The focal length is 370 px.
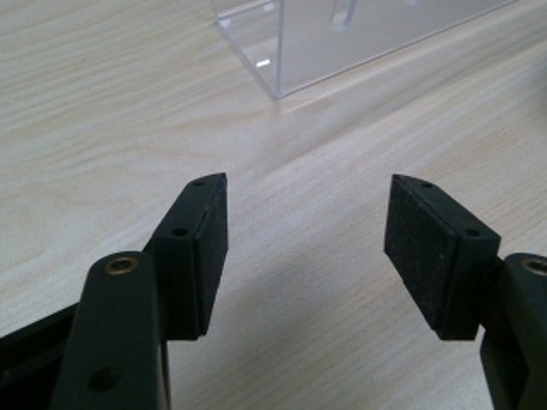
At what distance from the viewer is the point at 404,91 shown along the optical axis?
0.557 feet

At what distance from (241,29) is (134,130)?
7.7 cm

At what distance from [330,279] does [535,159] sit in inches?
4.16

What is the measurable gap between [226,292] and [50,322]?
62mm

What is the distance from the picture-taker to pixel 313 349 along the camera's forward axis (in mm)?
116

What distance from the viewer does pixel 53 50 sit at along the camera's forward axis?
0.18 meters

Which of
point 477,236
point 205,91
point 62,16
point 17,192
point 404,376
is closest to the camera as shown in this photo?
point 477,236

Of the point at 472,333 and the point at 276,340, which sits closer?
the point at 472,333

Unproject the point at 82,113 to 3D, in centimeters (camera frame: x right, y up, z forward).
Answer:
(-8.1, 3.9, 15.9)

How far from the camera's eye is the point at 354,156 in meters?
0.15

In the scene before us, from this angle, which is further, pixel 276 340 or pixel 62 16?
pixel 62 16

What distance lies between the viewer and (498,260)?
72 millimetres

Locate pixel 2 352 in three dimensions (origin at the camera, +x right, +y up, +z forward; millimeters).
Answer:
(-44, -24, 61)

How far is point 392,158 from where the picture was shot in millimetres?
152

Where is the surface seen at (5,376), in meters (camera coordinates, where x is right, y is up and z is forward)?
(-0.043, -0.028, 0.061)

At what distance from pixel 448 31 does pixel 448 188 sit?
9.9 cm

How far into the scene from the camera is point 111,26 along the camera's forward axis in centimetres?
18.5

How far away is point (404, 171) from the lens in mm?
149

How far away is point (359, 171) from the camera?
14.8 centimetres

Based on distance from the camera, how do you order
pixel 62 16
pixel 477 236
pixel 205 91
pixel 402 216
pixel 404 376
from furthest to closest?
pixel 62 16, pixel 205 91, pixel 404 376, pixel 402 216, pixel 477 236

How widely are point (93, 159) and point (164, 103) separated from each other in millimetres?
39

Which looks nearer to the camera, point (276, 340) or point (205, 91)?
point (276, 340)

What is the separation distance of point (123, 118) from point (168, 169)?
0.03 meters
